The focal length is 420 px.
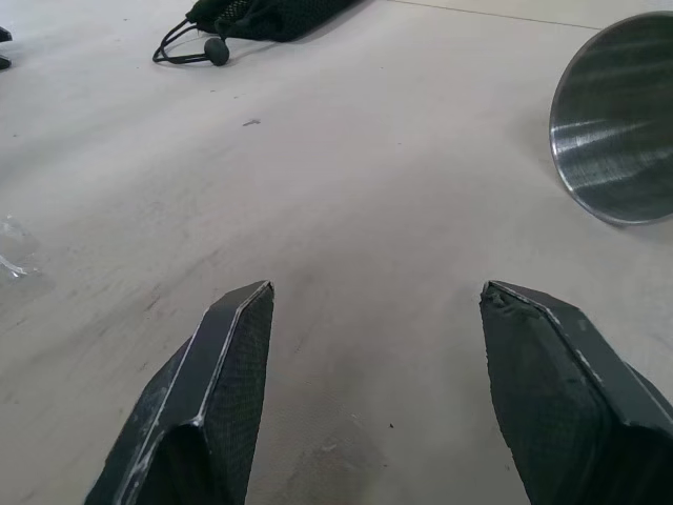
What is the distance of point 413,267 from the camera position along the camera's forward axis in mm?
131

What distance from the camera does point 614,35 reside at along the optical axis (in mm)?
127

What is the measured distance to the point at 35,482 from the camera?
0.305 ft

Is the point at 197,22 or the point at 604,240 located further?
the point at 197,22

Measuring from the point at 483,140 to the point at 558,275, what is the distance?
7.8cm

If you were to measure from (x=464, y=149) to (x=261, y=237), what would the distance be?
9.3 cm

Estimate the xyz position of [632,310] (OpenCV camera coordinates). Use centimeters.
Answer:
(8.2, 1.6, 11.2)

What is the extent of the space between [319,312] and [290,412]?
0.031m

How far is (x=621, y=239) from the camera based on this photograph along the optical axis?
13.1 cm

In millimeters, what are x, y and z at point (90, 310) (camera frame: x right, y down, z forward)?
(-76, 19, 130)

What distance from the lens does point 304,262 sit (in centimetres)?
13.7

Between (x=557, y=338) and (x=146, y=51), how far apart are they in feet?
1.103

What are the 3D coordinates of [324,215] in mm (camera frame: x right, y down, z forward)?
(-3, -14, 153)

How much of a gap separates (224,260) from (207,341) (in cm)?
7.4

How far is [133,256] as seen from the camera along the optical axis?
0.480ft

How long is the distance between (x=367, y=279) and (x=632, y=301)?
74mm

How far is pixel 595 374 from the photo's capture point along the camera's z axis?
62 millimetres

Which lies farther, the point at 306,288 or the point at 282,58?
the point at 282,58

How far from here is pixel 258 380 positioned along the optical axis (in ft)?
0.298

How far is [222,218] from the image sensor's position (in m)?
0.157

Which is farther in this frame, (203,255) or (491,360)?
(203,255)

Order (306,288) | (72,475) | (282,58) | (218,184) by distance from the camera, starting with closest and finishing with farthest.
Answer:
(72,475)
(306,288)
(218,184)
(282,58)

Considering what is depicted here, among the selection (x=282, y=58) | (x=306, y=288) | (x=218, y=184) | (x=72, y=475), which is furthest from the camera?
(x=282, y=58)
